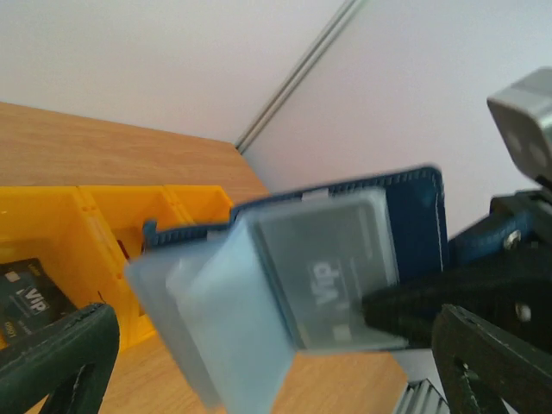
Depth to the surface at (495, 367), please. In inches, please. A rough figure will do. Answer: 3
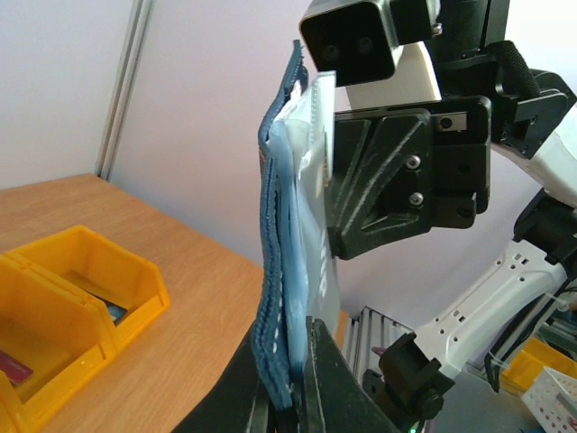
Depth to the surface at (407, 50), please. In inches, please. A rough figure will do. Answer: 7
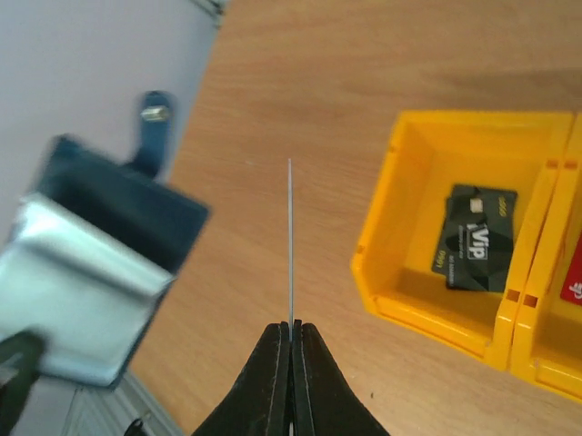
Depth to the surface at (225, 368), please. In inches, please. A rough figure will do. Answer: 18
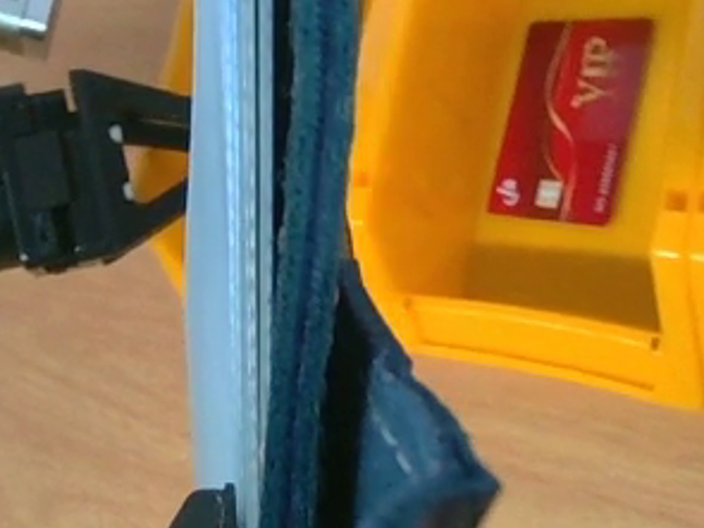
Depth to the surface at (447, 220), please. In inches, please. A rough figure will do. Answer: 15
